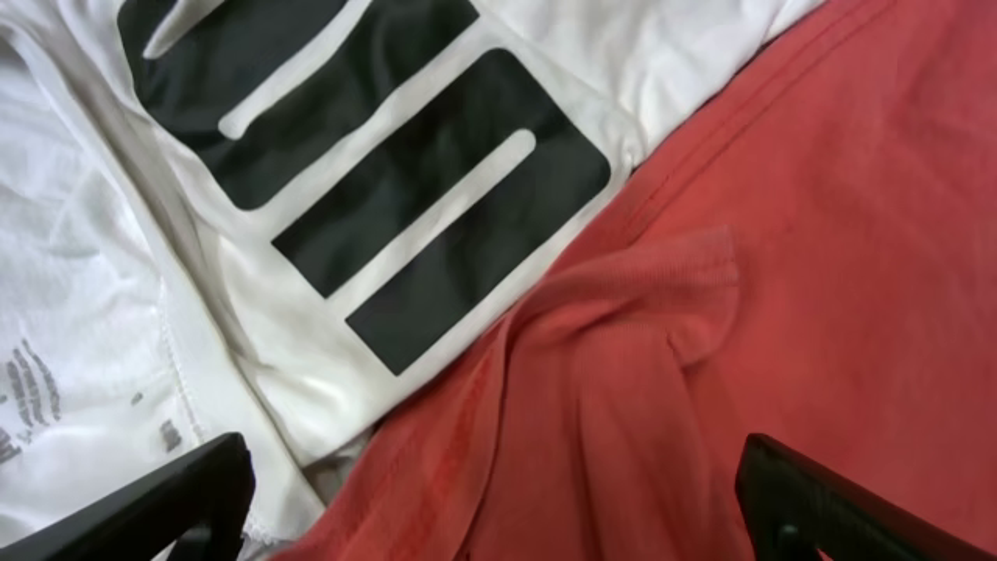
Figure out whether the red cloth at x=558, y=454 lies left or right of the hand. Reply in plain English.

The answer is right.

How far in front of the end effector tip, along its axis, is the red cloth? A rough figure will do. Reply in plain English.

Approx. 0.03 m.

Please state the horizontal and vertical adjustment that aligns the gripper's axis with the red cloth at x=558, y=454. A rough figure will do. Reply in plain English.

Go 0.02 m right and 0.03 m down.

